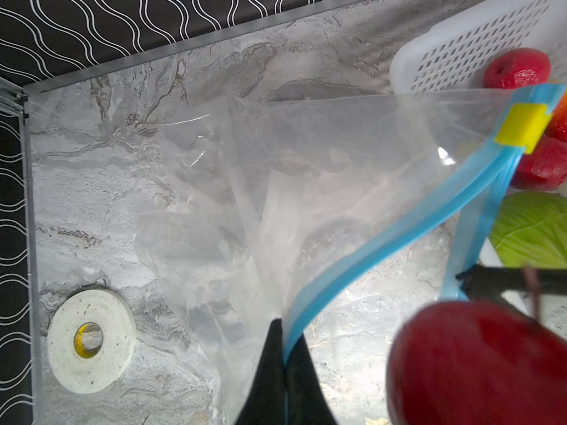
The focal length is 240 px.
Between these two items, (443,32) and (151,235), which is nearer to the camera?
(443,32)

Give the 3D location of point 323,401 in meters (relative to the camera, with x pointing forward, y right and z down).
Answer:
(0.063, 0.010, 0.045)

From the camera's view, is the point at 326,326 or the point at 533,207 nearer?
the point at 533,207

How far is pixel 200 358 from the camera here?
326mm

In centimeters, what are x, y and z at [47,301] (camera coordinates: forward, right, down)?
(35.3, -33.5, 11.8)

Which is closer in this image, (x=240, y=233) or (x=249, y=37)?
(x=240, y=233)

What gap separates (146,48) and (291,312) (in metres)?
0.495

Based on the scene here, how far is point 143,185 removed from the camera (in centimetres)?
35.7

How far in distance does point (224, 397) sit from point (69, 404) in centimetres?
20.9

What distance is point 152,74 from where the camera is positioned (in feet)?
1.227

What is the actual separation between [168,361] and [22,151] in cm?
42.8

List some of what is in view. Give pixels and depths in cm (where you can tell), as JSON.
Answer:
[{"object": "clear zip-top bag", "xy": [323, 176]}, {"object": "blue zipper", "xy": [378, 250]}, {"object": "cabbage", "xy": [543, 229], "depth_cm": 21.6}, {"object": "white tape roll", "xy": [90, 340], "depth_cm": 34.1}]

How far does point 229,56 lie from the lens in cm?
36.5

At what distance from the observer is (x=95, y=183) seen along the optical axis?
36.4 centimetres

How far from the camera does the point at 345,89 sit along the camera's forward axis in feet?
1.125

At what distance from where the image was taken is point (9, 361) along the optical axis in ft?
1.205

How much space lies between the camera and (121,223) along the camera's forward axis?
0.354 meters

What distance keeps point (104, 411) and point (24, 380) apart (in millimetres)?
154
